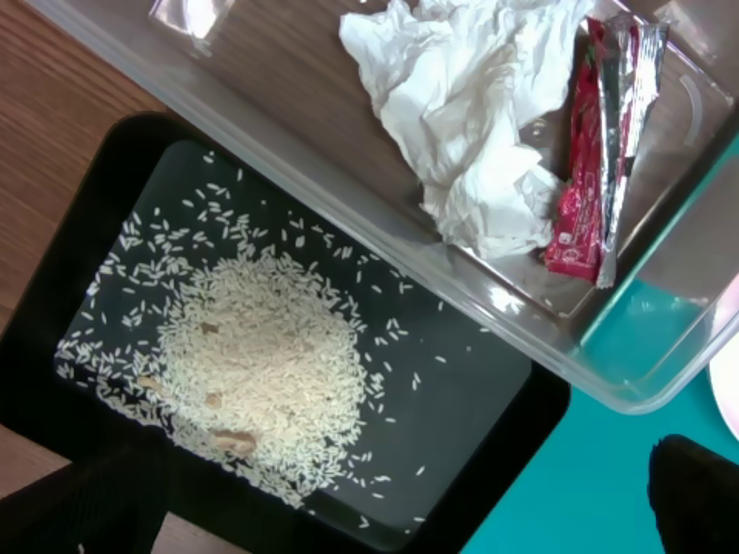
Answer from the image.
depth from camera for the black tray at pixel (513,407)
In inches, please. approximately 11.9 inches
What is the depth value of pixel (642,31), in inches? approximately 8.2 inches
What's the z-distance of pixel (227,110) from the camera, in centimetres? approximately 23.9 centimetres
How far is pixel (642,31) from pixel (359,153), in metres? approximately 0.149 metres
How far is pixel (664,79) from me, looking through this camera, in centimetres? approximately 26.2 centimetres
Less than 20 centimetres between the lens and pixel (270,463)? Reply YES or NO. NO
